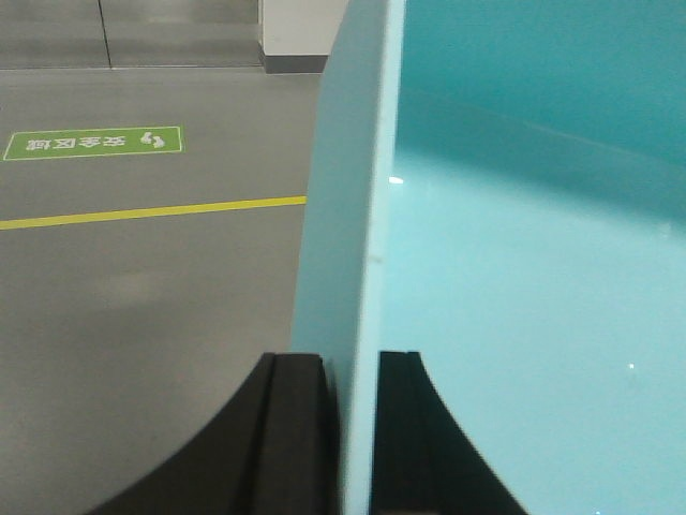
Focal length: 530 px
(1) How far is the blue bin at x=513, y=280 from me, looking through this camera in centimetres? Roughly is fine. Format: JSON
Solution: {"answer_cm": 22}
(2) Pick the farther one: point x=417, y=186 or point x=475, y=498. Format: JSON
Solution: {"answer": "point x=417, y=186"}
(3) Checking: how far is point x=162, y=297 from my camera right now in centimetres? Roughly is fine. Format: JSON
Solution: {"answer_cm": 164}
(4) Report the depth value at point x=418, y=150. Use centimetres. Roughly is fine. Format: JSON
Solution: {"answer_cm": 23}
